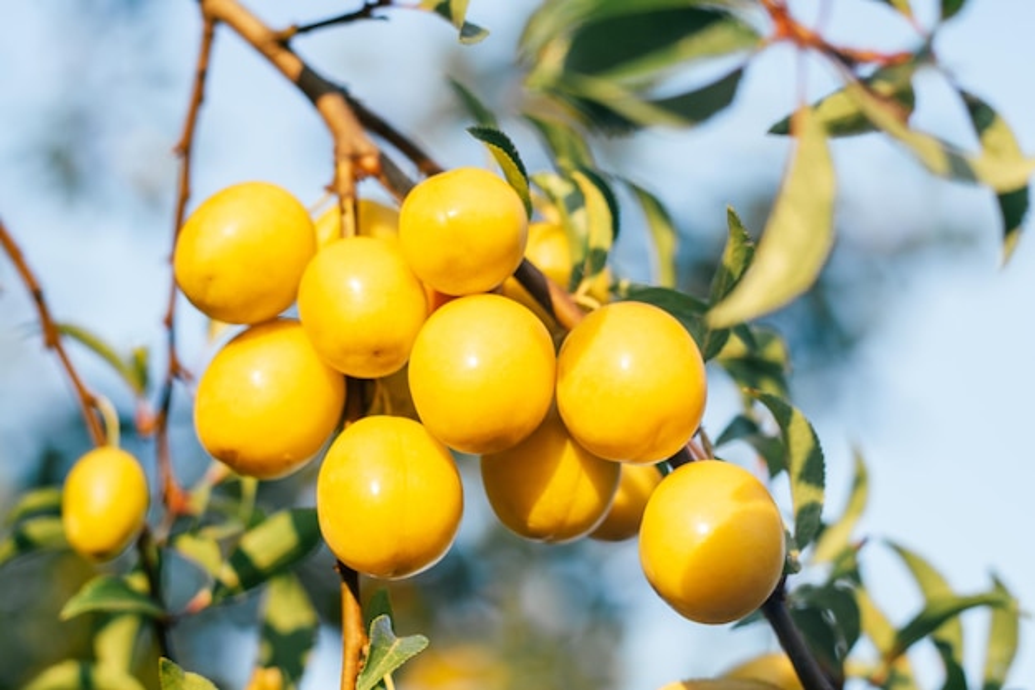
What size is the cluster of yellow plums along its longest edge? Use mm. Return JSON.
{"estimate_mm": 145}
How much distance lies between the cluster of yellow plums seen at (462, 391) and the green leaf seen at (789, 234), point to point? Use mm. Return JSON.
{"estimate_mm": 89}
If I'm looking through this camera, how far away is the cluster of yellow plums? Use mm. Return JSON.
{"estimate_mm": 387}
